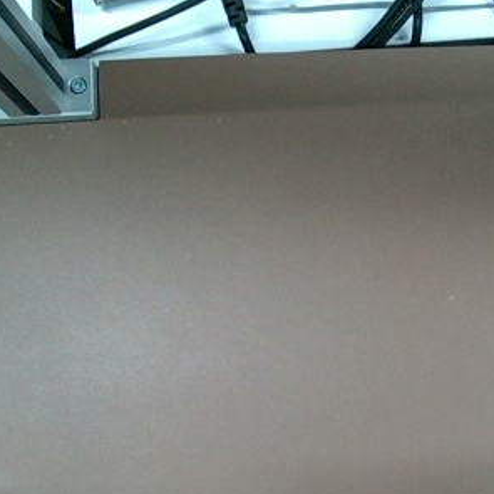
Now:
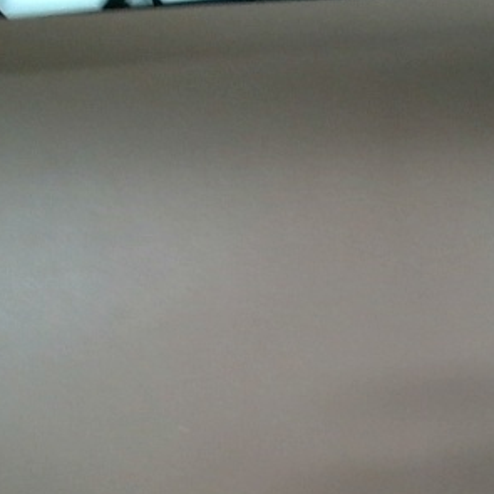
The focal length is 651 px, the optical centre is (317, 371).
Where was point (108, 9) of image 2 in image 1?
[363, 47]
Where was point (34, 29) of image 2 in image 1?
[286, 65]
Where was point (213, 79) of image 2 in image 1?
[474, 121]
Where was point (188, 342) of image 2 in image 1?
[437, 407]
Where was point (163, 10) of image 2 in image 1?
[423, 50]
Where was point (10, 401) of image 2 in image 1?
[229, 467]
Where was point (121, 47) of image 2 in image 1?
[377, 86]
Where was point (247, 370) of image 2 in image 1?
out of view
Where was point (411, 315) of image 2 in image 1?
out of view
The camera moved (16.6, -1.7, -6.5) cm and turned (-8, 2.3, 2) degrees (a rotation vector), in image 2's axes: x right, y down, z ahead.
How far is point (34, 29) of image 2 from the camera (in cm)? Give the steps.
Match in image 1: (286, 65)
Lens distortion: small
With the camera's turn undone = (286, 65) rotated by (8, -2.3, -2) degrees = (243, -54)
Parallax in x = 243 - 34 = 209 px
Pixels from centre = 243 - 317 = -74 px
Depth = (focal length * move right - pixels from centre * move ahead) / parallax = (651 * 16.6 - (-74) * (-6.5)) / 209 = (10806.6 - 481) / 209 = 10325.6 / 209 = 49.4 cm
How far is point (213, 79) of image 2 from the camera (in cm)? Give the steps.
Match in image 1: (474, 121)
Lens distortion: small
With the camera's turn undone = (474, 121) rotated by (8, -2.3, -2) degrees = (445, 8)
Parallax in x = 445 - 213 = 232 px
Pixels from centre = 445 - 317 = 128 px
Depth = (focal length * move right - pixels from centre * move ahead) / parallax = (651 * 16.6 - 128 * (-6.5)) / 232 = (10806.6 - (-832)) / 232 = 11638.6 / 232 = 50.2 cm
